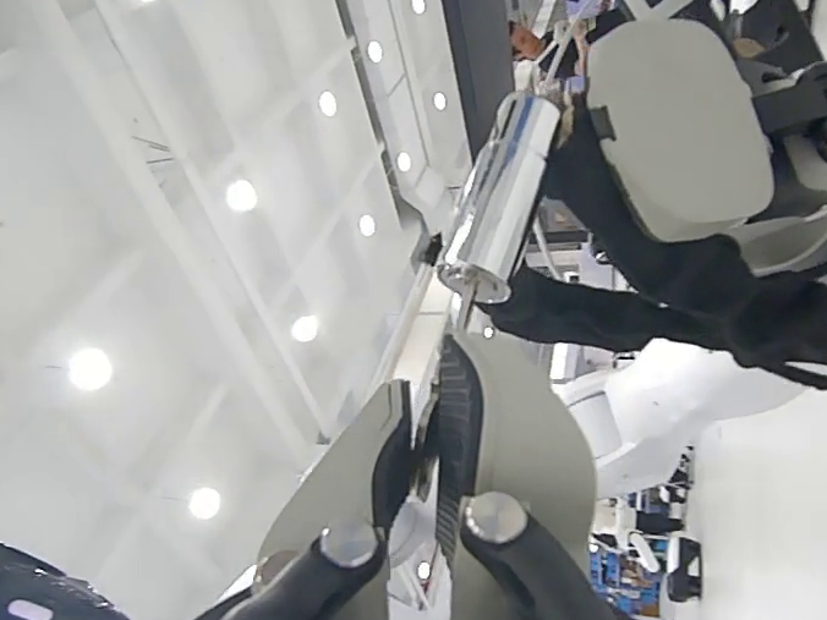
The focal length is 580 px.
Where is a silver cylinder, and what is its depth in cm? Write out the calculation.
Position in the image: (499, 199)
Edge pixels: (467, 297), (532, 96)
Size in pixels = √((532 - 467)² + (297 - 96)²) = 211 px
True size ≈ 5.0 cm
Depth = focal length · true size / size in pixels = 580 · 5.0 / 211 = 13.7 cm
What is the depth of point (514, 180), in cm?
12.7
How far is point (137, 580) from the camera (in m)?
3.146
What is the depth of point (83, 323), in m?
2.804
